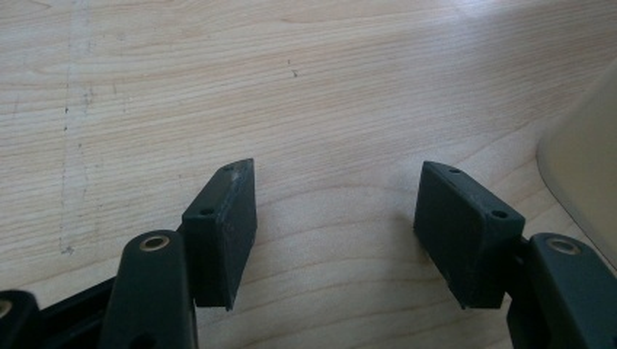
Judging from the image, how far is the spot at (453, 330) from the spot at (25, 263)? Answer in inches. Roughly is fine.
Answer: 5 inches
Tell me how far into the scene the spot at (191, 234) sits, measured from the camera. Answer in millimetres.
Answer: 66 millimetres
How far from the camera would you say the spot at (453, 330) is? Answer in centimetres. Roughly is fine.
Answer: 9 centimetres
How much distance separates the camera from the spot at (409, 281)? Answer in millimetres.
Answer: 98 millimetres
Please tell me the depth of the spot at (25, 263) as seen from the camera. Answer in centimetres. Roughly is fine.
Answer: 10 centimetres
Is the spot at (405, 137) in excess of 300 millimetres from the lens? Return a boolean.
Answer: false
